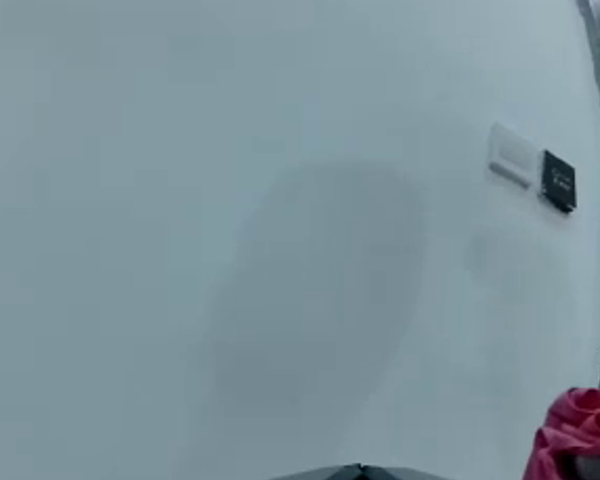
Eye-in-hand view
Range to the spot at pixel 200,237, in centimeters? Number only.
35.6
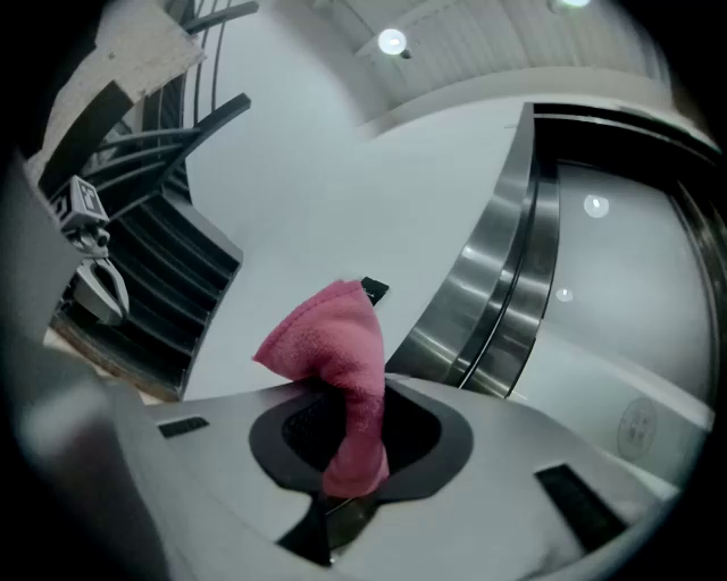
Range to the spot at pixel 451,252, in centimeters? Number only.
31.3
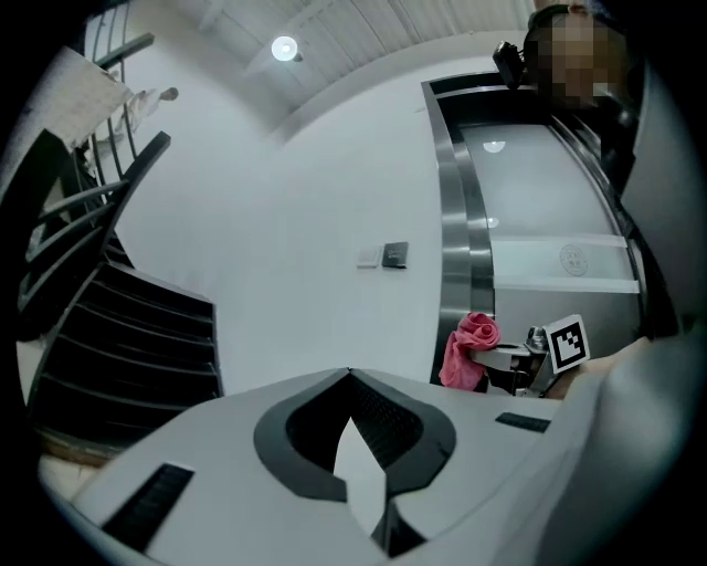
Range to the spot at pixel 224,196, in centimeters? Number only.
212.3
